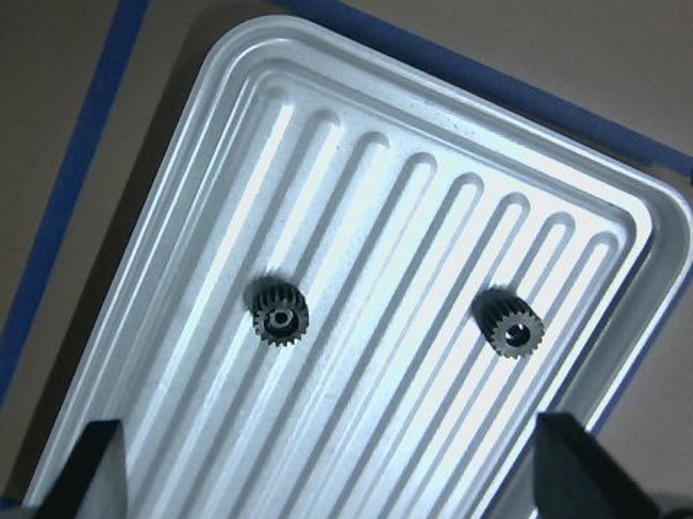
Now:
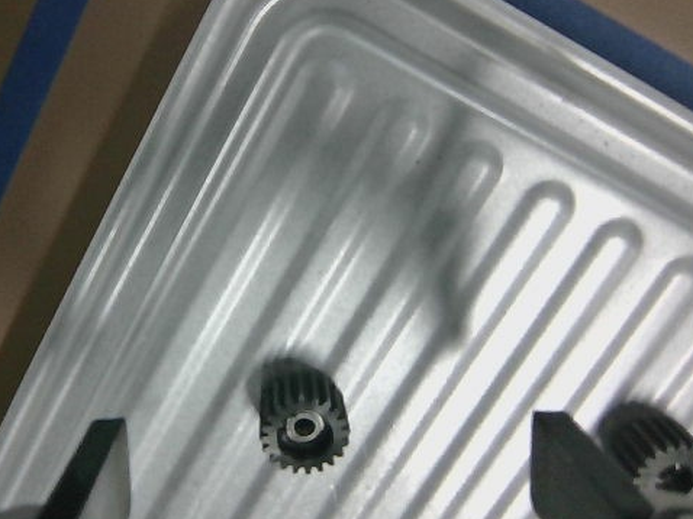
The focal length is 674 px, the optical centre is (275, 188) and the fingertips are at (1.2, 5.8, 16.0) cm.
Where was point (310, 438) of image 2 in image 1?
[285, 324]
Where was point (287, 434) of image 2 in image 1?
[270, 323]
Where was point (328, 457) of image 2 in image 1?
[297, 334]
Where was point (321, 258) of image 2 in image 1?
[283, 212]
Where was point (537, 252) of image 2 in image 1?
[418, 198]
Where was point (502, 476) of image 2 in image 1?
[413, 344]
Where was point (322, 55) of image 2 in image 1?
[272, 86]
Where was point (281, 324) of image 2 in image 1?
[262, 255]
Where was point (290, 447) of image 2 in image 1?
[273, 331]
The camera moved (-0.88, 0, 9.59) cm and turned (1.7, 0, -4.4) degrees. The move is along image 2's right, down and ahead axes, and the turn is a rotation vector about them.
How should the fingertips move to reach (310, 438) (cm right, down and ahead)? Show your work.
Same point in image 1: (285, 324)
Lens distortion: small
Corrected for the turn = (285, 324) rotated by (-1.7, 0, 4.4) degrees = (274, 345)
Shift in y = 345 - 438 = -93 px
Pixels from centre = 345 - 188 = 157 px
Depth = (focal length * move down - pixels from centre * move ahead) / shift = (674 * 0 - 157 * 9.59) / (-93) = (0 - 1505.63) / (-93) = -1505.63 / (-93) = 16.2 cm
Right of the camera = (x - centre x) * depth / focal length = (310 - 275) * 16.2 / 674 = 0.8 cm
Down from the camera = (y - centre y) * depth / focal length = (438 - 188) * 16.2 / 674 = 6.0 cm
From the fingertips = (right, down, depth) - fingertips = (0.8, 6.0, 16.2) - (1.2, 5.8, 16.0) = (-0.4, 0.2, 0.2) cm
Between the fingers? yes
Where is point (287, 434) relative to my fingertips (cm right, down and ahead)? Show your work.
Same point in image 1: (270, 323)
Lens distortion: small
Corrected for the turn = (270, 323) rotated by (-1.7, 0, 4.4) degrees = (259, 343)
Shift in y = 343 - 434 = -91 px
Pixels from centre = 343 - 188 = 155 px
Depth = (focal length * move down - pixels from centre * move ahead) / shift = (674 * 0 - 155 * 9.59) / (-91) = (0 - 1486.45) / (-91) = -1486.45 / (-91) = 16.3 cm
Right of the camera = (x - centre x) * depth / focal length = (287 - 275) * 16.3 / 674 = 0.3 cm
Down from the camera = (y - centre y) * depth / focal length = (434 - 188) * 16.3 / 674 = 5.9 cm
From the fingertips = (right, down, depth) - fingertips = (0.3, 5.9, 16.3) - (1.2, 5.8, 16.0) = (-0.9, 0.1, 0.3) cm
Between the fingers? yes
